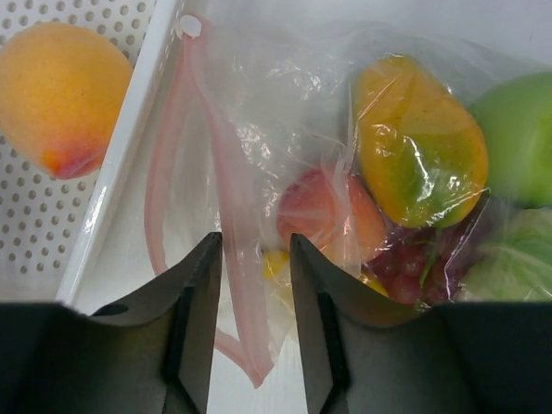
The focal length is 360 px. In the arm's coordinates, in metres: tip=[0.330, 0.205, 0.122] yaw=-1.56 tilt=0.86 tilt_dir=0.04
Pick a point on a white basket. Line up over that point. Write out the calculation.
White basket: pixel (20, 218)
Where the gripper would land: (262, 220)
Offset right in the picture ≈ -0.172 m
Offset up in the picture ≈ 0.003 m
Picture right, in the arm's axes = (cos(yaw), sin(yaw)) = (cos(-1.56), sin(-1.56)) = (0.011, -1.000)
Picture up, in the arm's axes = (-sin(yaw), cos(yaw)) = (1.000, 0.011)
Move = offset right × picture right + offset up × picture up = -0.172 × (0.011, -1.000) + 0.003 × (1.000, 0.011) = (0.001, 0.172) m
Target = tip + move = (0.330, 0.205) + (0.001, 0.172) = (0.331, 0.377) m
Length of the move = √(0.001² + 0.172²) = 0.172 m
Lined up already (within 0.02 m)? 0.172 ≥ 0.02, so no
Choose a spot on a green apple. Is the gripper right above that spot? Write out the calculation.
Green apple: pixel (513, 112)
Where the gripper would land: (262, 220)
Offset right in the picture ≈ 0.135 m
Offset up in the picture ≈ 0.063 m
Picture right, in the arm's axes = (cos(yaw), sin(yaw)) = (cos(-1.56), sin(-1.56)) = (0.011, -1.000)
Picture up, in the arm's axes = (-sin(yaw), cos(yaw)) = (1.000, 0.011)
Move = offset right × picture right + offset up × picture up = 0.135 × (0.011, -1.000) + 0.063 × (1.000, 0.011) = (0.064, -0.134) m
Target = tip + move = (0.330, 0.205) + (0.064, -0.134) = (0.394, 0.071) m
Length of the move = √(0.064² + (-0.134)²) = 0.148 m
Lined up (within 0.02 m)? 0.148 ≥ 0.02, so no
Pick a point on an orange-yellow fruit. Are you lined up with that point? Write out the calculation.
Orange-yellow fruit: pixel (57, 79)
Where the gripper would land: (262, 220)
Offset right in the picture ≈ -0.096 m
Offset up in the picture ≈ 0.076 m
Picture right, in the arm's axes = (cos(yaw), sin(yaw)) = (cos(-1.56), sin(-1.56)) = (0.011, -1.000)
Picture up, in the arm's axes = (-sin(yaw), cos(yaw)) = (1.000, 0.011)
Move = offset right × picture right + offset up × picture up = -0.096 × (0.011, -1.000) + 0.076 × (1.000, 0.011) = (0.075, 0.097) m
Target = tip + move = (0.330, 0.205) + (0.075, 0.097) = (0.405, 0.302) m
Length of the move = √(0.075² + 0.097²) = 0.123 m
Lined up (within 0.02 m)? 0.123 ≥ 0.02, so no
